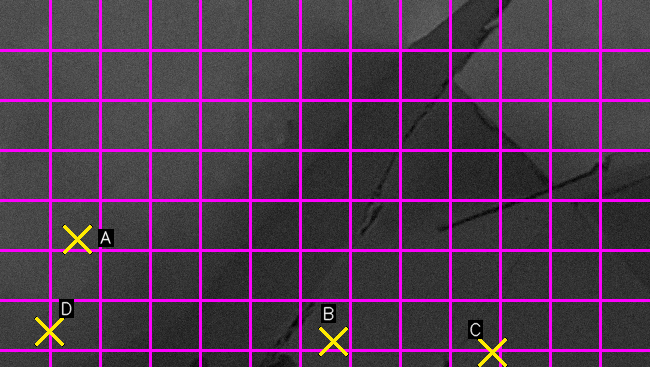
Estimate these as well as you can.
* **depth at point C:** 0.217 m.
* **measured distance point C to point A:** 0.120 m.
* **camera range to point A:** 0.184 m.
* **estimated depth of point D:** 0.180 m.
